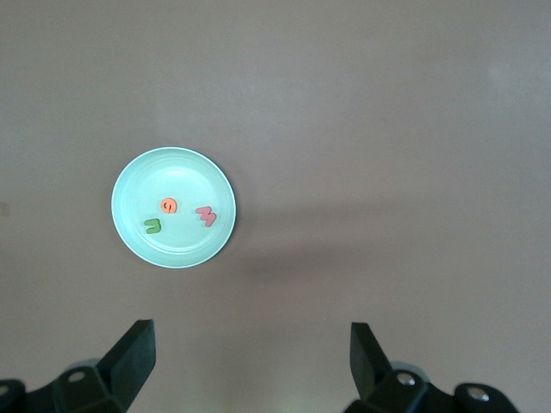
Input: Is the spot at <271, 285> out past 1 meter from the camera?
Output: No
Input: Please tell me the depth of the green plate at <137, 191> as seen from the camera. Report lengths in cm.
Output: Looking through the camera, the green plate at <137, 191> is about 54.7 centimeters away.
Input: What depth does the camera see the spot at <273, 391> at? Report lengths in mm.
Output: The spot at <273, 391> has a depth from the camera of 621 millimeters.
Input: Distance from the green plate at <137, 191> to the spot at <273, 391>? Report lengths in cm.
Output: The straight-line distance between the spot at <273, 391> and the green plate at <137, 191> is 43.9 centimeters.
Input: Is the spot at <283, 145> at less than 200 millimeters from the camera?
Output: No
